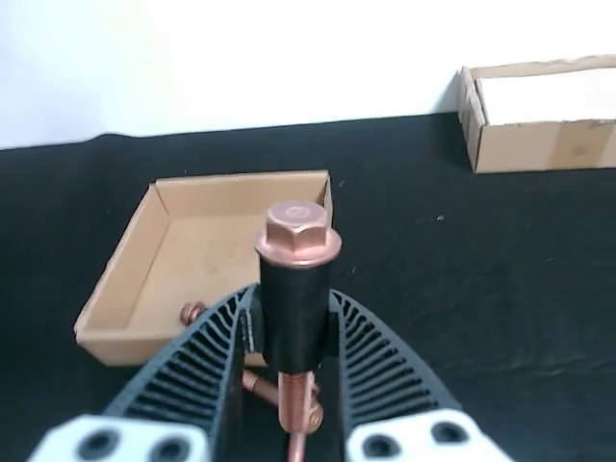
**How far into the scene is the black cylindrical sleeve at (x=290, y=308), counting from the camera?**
The black cylindrical sleeve at (x=290, y=308) sits about 114mm away.

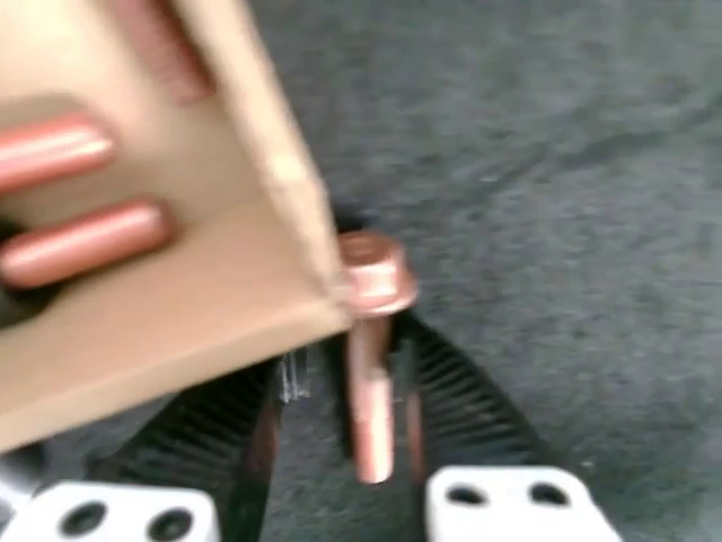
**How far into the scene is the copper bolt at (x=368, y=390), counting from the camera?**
The copper bolt at (x=368, y=390) sits about 106mm away.

